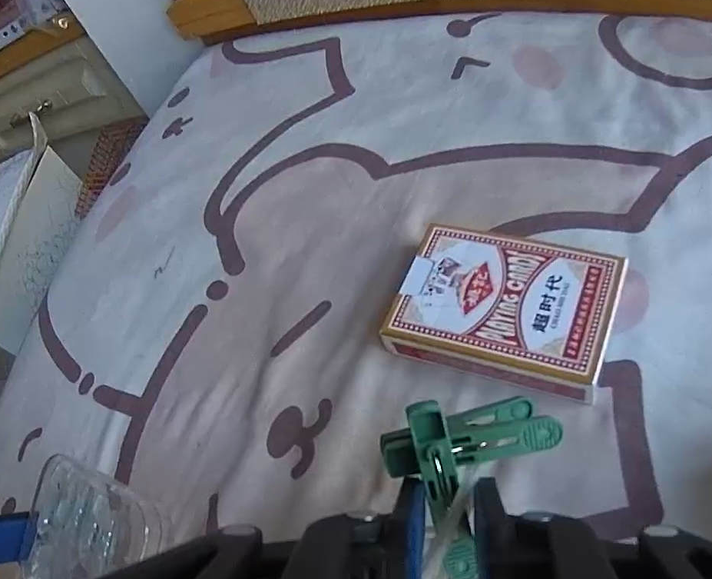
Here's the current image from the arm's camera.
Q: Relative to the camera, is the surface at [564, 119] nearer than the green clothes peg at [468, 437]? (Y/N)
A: N
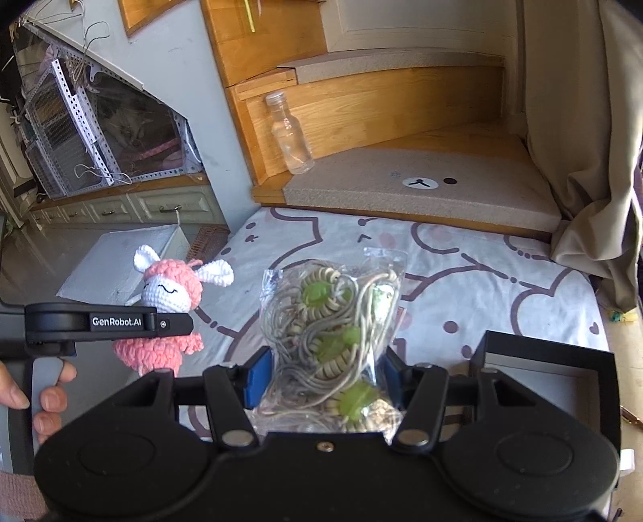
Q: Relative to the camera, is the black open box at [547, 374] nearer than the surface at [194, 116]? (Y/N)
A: Y
